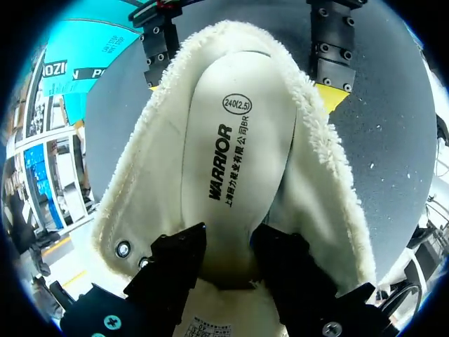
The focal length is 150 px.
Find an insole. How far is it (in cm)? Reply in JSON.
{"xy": [242, 115], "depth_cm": 7.9}
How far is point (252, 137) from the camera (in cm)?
8.1
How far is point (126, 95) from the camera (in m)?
0.143
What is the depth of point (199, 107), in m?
0.083
